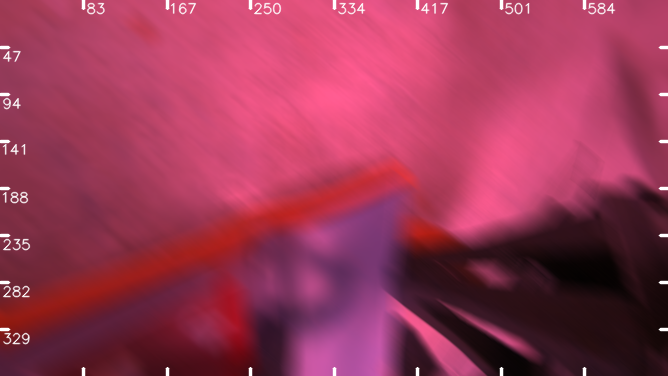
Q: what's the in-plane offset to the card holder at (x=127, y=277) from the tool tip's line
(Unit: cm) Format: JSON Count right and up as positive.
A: {"right_cm": -4.6, "up_cm": 4.2}
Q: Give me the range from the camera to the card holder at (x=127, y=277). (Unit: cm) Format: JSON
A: {"answer_cm": 6.1}
